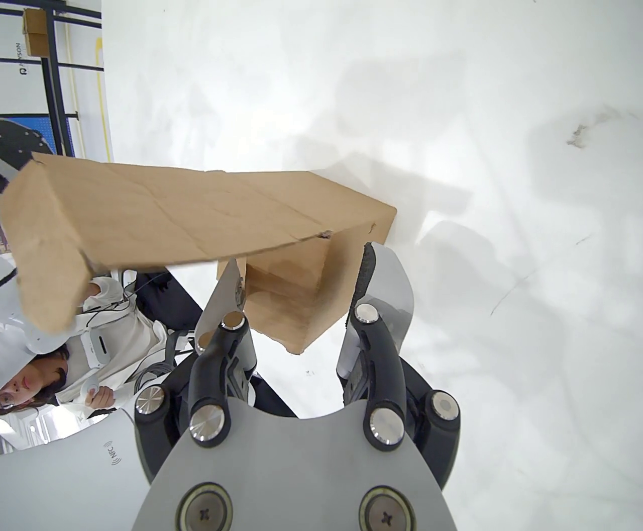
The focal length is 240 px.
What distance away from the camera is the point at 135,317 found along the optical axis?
889 millimetres

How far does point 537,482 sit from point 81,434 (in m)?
0.553

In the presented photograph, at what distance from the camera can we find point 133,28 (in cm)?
32.2

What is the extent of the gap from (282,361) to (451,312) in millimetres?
223

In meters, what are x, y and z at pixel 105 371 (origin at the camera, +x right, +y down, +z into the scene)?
(-0.679, 0.378, 0.807)

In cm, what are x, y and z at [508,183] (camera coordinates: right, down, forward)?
(10.4, -3.9, 11.3)

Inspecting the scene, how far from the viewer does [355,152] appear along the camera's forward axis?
164 millimetres

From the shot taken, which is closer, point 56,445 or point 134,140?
point 56,445

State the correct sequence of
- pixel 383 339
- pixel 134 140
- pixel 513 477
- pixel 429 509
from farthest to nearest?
1. pixel 134 140
2. pixel 513 477
3. pixel 383 339
4. pixel 429 509

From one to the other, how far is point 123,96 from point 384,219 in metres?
0.531

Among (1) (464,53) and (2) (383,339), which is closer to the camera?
(2) (383,339)

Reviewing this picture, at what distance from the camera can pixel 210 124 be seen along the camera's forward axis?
0.266 m

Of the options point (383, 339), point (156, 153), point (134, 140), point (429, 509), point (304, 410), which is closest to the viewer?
point (429, 509)

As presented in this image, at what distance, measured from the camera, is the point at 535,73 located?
9.3cm

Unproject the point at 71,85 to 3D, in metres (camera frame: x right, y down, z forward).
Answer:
(-2.900, -2.207, 2.770)

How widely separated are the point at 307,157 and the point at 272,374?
288mm

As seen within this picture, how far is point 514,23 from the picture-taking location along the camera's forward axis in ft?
0.301

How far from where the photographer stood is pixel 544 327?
119mm

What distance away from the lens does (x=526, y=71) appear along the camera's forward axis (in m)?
0.095

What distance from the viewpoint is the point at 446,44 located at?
0.367 ft

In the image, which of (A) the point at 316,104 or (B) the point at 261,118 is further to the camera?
(B) the point at 261,118

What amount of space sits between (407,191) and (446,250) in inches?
1.73

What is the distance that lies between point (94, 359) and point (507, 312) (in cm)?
108.5
